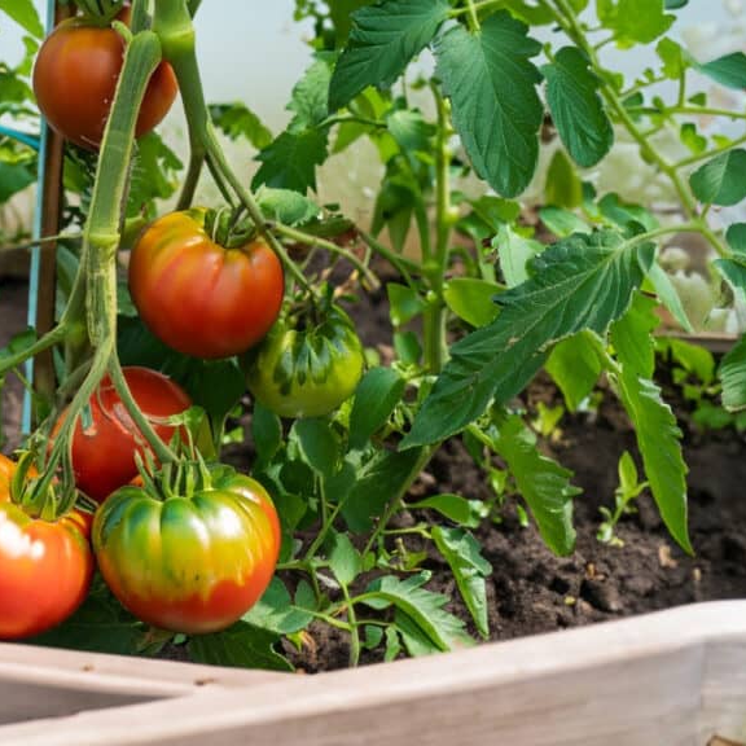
how wide would u say the green unripe tomato @ (307, 365) is
Answer in millimetres. Number only.
=> 59
From the camera, how far is the green unripe tomato @ (307, 365) in millimetres? Number only.
=> 980
